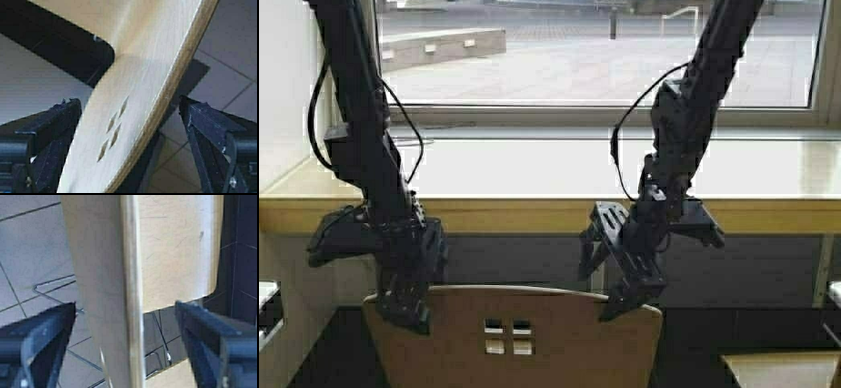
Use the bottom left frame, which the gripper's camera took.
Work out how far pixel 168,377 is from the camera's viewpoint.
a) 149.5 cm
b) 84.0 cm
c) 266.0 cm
b
